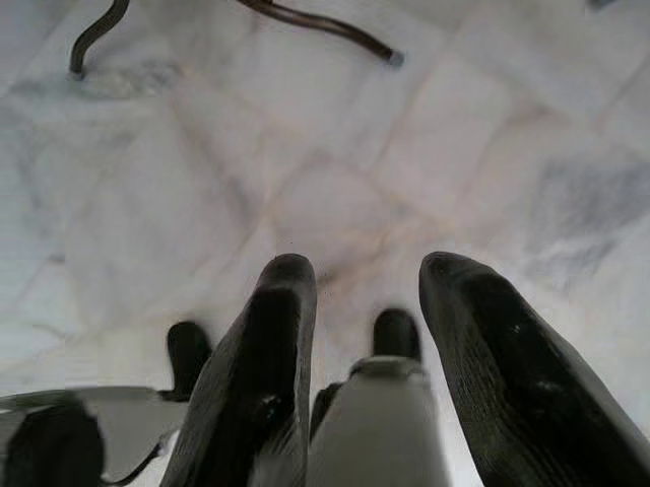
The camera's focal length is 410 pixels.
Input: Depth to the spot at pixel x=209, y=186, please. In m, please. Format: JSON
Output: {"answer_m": 0.730}
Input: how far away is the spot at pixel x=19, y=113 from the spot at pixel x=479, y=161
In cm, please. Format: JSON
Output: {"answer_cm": 93.6}
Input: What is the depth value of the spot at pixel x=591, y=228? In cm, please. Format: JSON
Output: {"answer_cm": 62.0}
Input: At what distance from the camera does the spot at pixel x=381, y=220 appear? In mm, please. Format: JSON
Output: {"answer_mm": 669}
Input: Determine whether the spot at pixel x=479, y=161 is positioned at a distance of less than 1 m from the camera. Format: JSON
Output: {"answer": true}
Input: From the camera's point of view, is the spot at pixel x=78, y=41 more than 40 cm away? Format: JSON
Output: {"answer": true}
